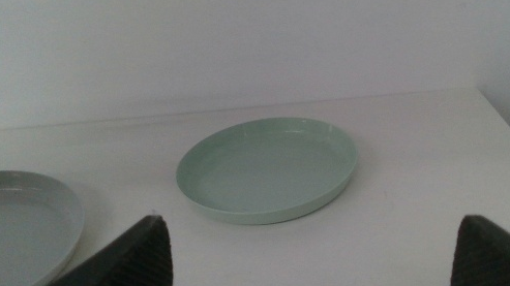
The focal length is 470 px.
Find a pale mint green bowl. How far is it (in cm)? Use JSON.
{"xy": [268, 169], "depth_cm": 48.6}
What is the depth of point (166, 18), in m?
0.592
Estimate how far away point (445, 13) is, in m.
0.578
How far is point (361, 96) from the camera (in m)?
0.632
